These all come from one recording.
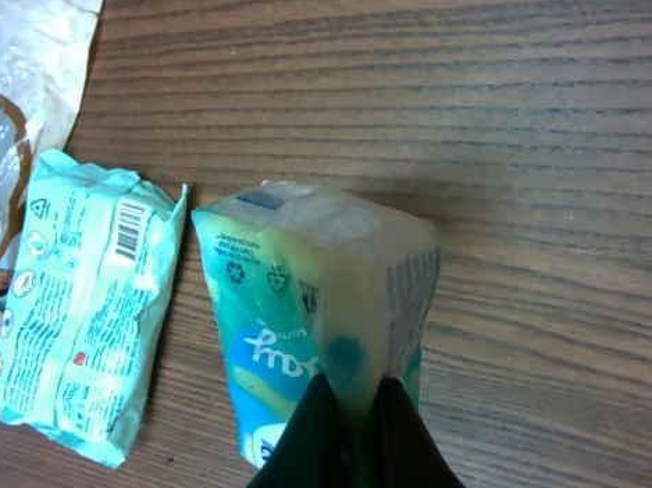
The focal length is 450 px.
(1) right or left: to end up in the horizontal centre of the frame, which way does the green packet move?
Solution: Right
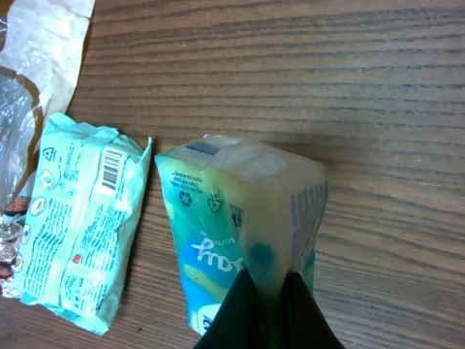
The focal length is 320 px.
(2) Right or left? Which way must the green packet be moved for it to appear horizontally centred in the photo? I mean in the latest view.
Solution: Right
